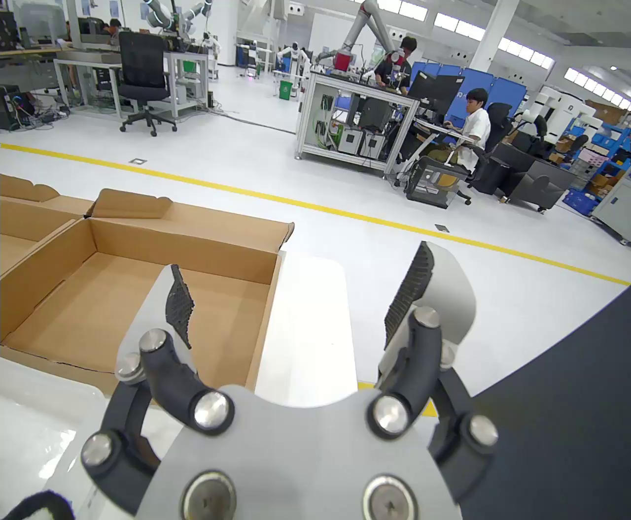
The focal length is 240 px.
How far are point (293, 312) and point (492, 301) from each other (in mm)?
1888

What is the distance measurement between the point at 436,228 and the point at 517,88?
341.9 cm

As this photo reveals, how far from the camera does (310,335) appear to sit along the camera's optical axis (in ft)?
1.157

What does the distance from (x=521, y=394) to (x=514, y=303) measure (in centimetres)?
141.3

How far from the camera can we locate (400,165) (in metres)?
3.312

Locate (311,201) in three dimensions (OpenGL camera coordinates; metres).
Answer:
(0.066, 0.511, -2.280)

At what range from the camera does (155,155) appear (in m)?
2.430

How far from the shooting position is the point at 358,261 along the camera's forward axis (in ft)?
5.623

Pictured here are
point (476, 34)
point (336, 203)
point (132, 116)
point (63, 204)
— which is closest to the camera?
point (63, 204)

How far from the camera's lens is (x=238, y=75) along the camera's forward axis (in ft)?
19.592

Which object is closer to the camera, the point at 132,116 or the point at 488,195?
the point at 132,116

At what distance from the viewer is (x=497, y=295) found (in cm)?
169.5

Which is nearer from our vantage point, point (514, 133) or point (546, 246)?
point (546, 246)

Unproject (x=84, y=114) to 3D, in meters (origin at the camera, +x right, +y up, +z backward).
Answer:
(-2.933, 1.884, -2.982)

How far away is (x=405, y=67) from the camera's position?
302.3cm

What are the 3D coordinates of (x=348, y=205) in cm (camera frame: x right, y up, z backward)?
(44.5, 48.7, -236.1)

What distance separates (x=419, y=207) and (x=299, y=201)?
1442mm

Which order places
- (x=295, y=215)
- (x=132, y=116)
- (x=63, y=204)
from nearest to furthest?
1. (x=63, y=204)
2. (x=295, y=215)
3. (x=132, y=116)

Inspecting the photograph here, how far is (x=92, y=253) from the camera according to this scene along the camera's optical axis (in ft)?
1.288

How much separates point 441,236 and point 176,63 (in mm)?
4119

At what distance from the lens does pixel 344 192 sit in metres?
2.567

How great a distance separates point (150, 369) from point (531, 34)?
8584 mm

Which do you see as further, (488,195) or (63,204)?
(488,195)
